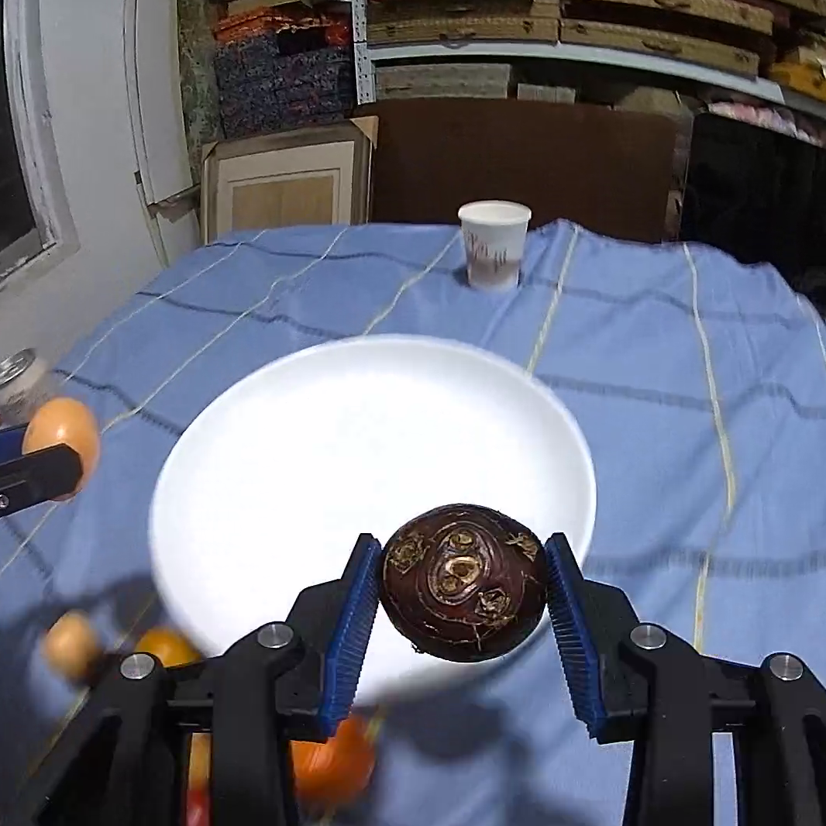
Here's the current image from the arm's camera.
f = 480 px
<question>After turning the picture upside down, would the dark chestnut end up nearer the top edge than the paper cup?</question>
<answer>Yes</answer>
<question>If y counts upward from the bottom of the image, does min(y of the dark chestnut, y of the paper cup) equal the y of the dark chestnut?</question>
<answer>Yes</answer>
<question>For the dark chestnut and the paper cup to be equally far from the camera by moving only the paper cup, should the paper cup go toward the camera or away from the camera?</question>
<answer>Toward the camera</answer>
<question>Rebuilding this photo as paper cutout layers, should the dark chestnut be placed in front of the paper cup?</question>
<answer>Yes</answer>
